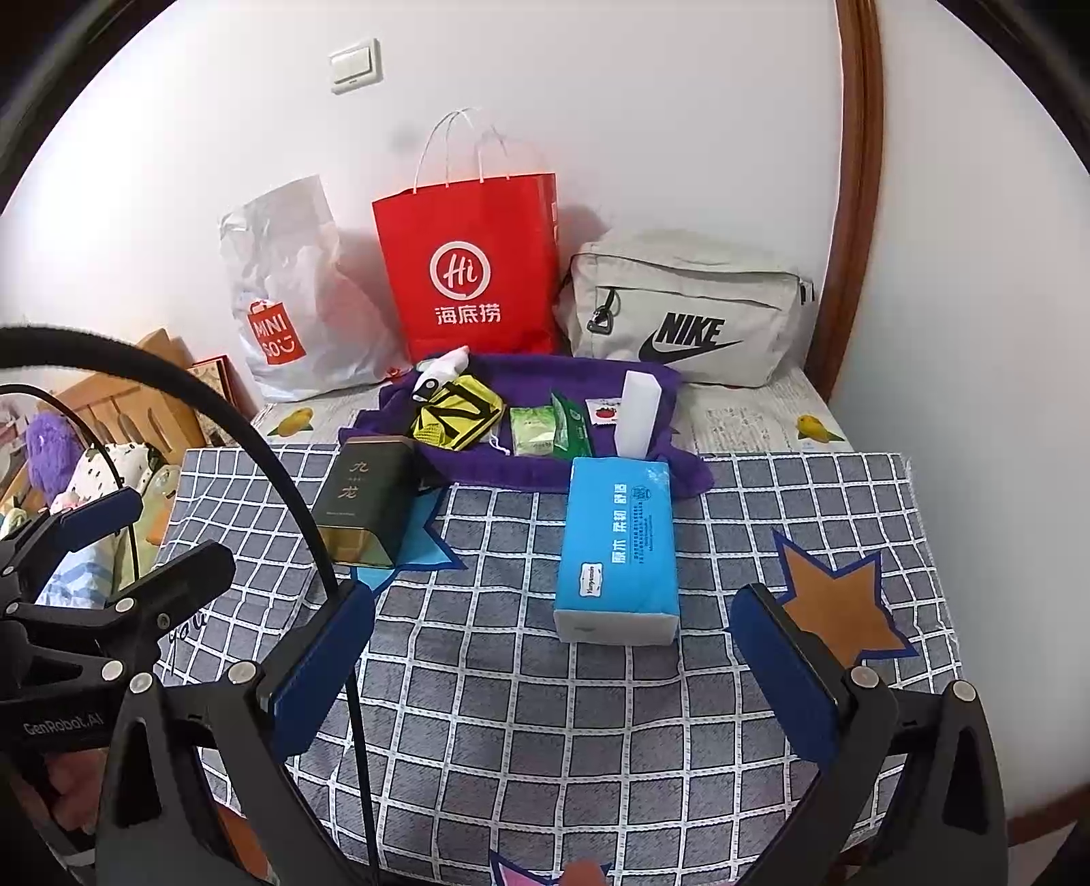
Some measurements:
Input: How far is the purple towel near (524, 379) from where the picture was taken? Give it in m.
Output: Approximately 0.566 m
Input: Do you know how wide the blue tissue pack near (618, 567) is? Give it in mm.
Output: Approximately 84 mm
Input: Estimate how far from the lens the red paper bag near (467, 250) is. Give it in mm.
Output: Approximately 483 mm
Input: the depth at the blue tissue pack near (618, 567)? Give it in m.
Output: Approximately 0.289 m
